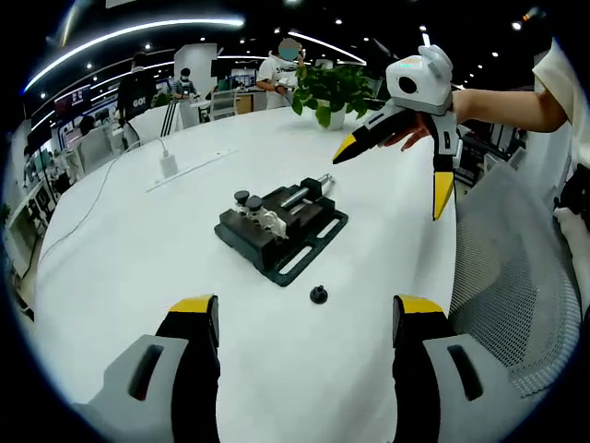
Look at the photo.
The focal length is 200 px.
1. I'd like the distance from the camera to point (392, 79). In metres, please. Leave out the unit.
0.169
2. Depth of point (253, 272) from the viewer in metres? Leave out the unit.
0.211
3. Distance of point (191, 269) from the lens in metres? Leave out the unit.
0.204
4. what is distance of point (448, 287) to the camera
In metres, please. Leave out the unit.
0.190
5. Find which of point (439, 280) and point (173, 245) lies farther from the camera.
point (173, 245)
